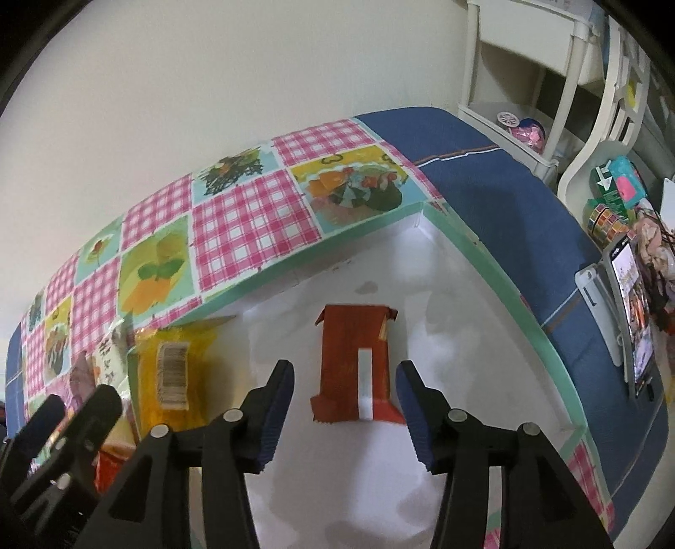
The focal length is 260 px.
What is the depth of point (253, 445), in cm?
6.7
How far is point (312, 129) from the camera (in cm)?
32.2
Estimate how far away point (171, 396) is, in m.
0.131
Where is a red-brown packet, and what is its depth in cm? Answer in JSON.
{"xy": [354, 362], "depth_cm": 15.3}
